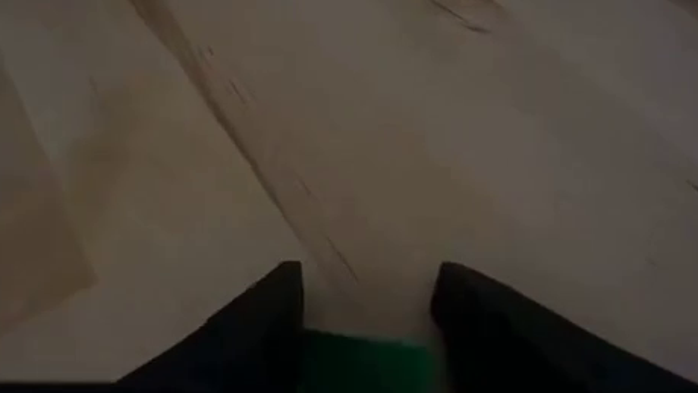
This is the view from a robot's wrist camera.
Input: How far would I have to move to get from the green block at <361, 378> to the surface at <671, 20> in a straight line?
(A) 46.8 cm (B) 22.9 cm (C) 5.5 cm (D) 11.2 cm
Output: (D)
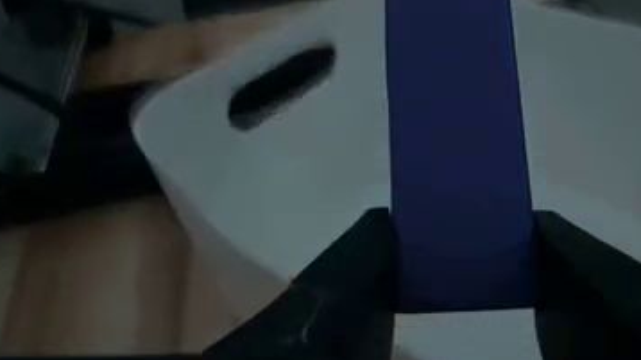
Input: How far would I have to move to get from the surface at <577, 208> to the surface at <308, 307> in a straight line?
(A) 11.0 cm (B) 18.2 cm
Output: (B)
